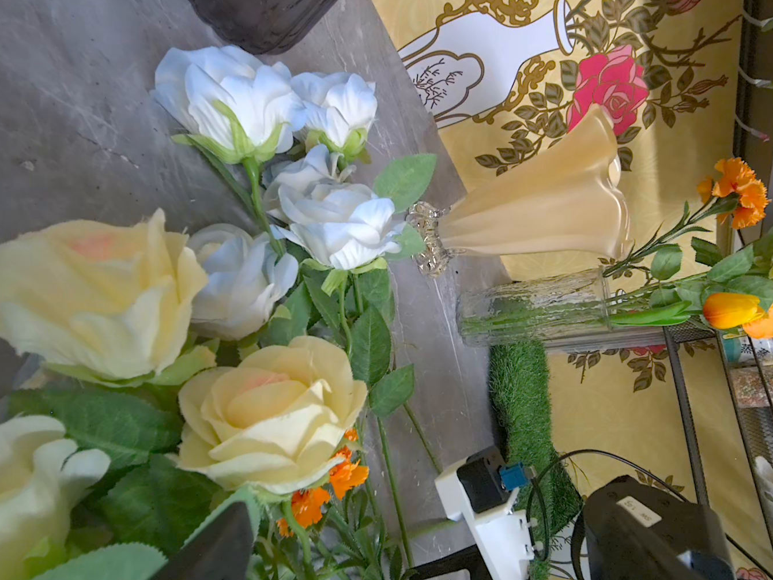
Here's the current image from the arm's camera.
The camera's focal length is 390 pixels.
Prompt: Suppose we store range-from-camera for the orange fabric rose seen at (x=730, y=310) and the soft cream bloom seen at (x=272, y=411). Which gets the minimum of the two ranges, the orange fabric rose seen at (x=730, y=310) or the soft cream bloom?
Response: The soft cream bloom

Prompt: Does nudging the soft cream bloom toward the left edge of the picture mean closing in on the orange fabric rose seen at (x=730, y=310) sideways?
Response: No

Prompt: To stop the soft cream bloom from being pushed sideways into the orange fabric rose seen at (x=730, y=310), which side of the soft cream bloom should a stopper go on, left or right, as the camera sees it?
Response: Right

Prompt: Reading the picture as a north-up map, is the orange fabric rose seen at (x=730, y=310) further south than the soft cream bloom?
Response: No

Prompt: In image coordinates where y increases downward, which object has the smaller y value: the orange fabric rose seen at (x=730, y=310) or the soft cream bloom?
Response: The orange fabric rose

